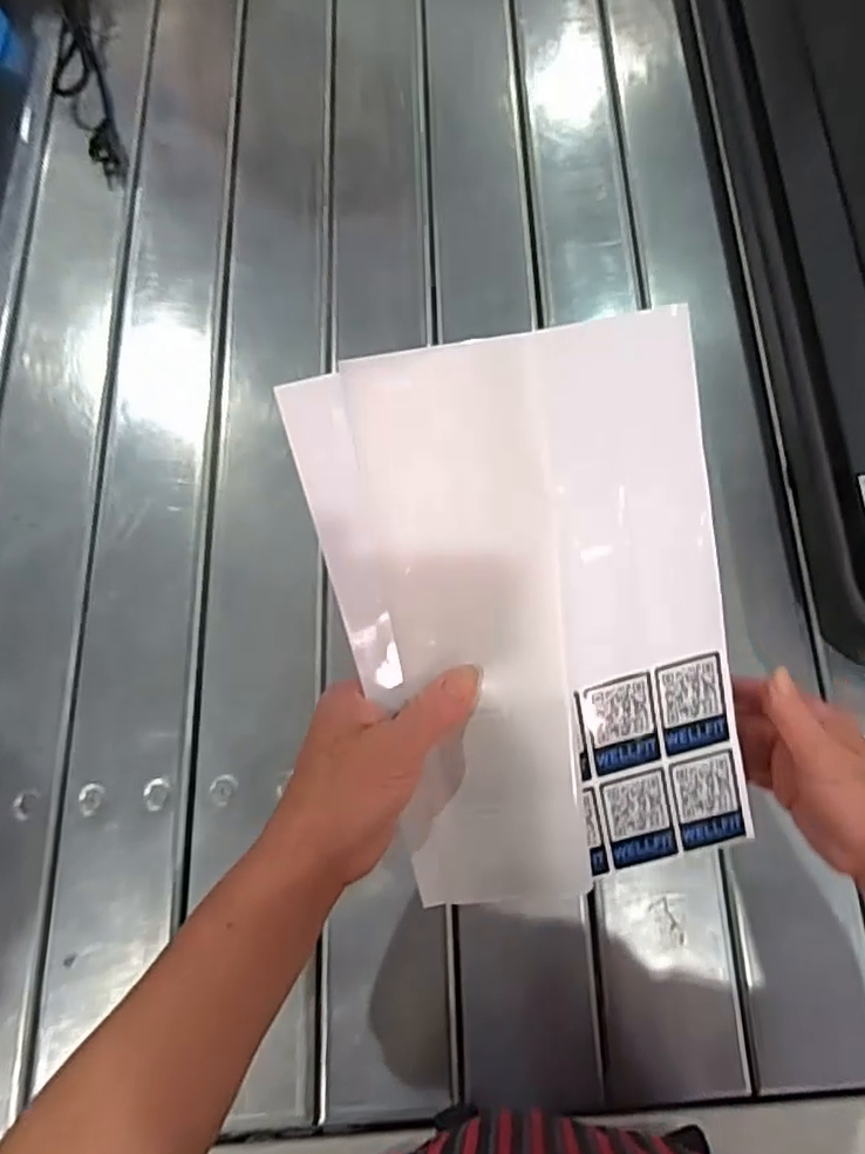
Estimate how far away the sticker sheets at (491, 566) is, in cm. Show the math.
Opposite edges: (472, 339), (568, 904)
True size ≈ 26.3 cm
Size in the image = sqrt((568 - 472)^2 + (904 - 339)^2) = 573 px
Focal length ≈ 750 px
Distance = focal length * true size / size in the image = 750 * 26.3 / 573 = 34.4 cm
